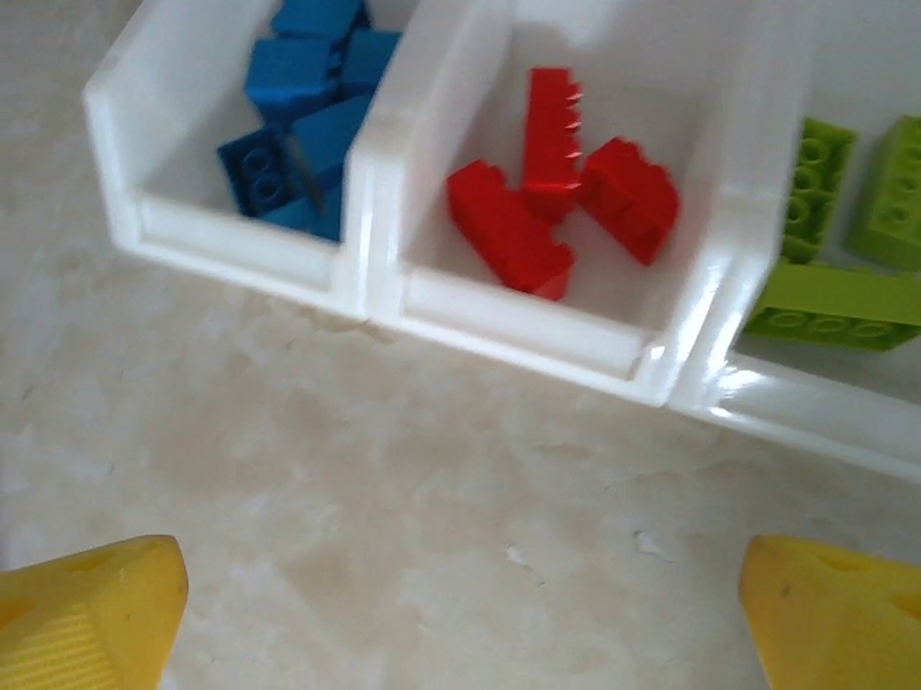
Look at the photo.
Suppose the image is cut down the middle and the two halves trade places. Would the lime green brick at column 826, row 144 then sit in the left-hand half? yes
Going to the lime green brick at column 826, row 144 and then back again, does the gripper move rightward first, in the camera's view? yes
